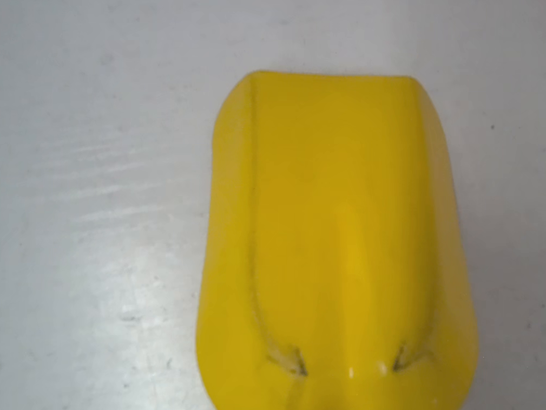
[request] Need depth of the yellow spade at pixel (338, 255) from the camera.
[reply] The yellow spade at pixel (338, 255) has a depth from the camera of 7.3 cm.
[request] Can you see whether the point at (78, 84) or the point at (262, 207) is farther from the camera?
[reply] Comparing the point at (262, 207) and the point at (78, 84), the more distant object is the point at (78, 84).
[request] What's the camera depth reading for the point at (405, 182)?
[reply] The distance between the camera and the point at (405, 182) comes out to 8.0 cm.
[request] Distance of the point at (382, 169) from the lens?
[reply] Seen from the camera, the point at (382, 169) lies at a depth of 8.1 cm.
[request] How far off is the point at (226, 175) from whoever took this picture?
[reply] The range from the camera to the point at (226, 175) is 9.2 cm.
